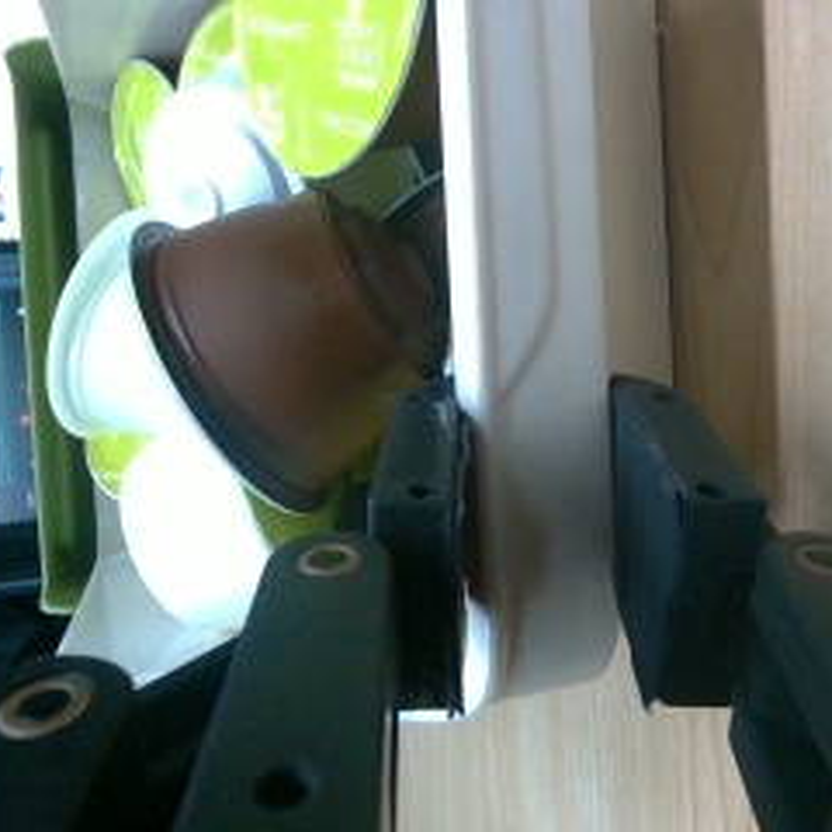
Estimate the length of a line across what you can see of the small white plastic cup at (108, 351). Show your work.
Physical size ≈ 3.6 cm
Endpoints: (89, 249), (124, 433)
Size in the image = √((124 - 89)² + (433 - 249)²) = 187 px
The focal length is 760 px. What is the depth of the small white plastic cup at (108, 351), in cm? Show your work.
Depth = focal length · physical size / size in the image = 760 · 3.6 / 187 = 14.6 cm
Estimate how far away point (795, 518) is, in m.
0.119
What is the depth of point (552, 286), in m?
0.087
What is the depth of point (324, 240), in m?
0.093
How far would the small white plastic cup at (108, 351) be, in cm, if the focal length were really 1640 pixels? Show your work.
Depth = focal length · physical size / size in the image = 1640 · 3.6 / 187 = 31.6 cm
